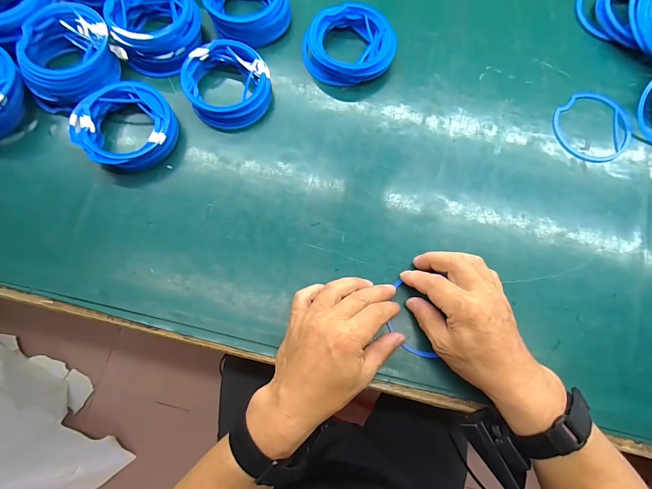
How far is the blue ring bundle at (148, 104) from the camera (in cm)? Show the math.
Edge pixels: (68, 127), (179, 127)
Actual size ~ 12.6 cm
Size in the image = 179 - 68 = 111 px
Focal length ~ 320 px
Depth = focal length * actual size / size in the image = 320 * 12.6 / 111 = 36.3 cm
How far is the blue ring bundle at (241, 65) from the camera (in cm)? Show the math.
Edge pixels: (225, 39), (225, 131)
Actual size ~ 10.8 cm
Size in the image = 131 - 39 = 92 px
Depth = focal length * actual size / size in the image = 320 * 10.8 / 92 = 37.6 cm
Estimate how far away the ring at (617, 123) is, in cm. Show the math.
Edge pixels: (551, 127), (632, 127)
Actual size ~ 9.8 cm
Size in the image = 632 - 551 = 81 px
Depth = focal length * actual size / size in the image = 320 * 9.8 / 81 = 38.7 cm
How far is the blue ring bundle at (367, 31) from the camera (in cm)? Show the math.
Edge pixels: (302, 44), (396, 44)
Actual size ~ 11.6 cm
Size in the image = 396 - 302 = 94 px
Depth = focal length * actual size / size in the image = 320 * 11.6 / 94 = 39.5 cm
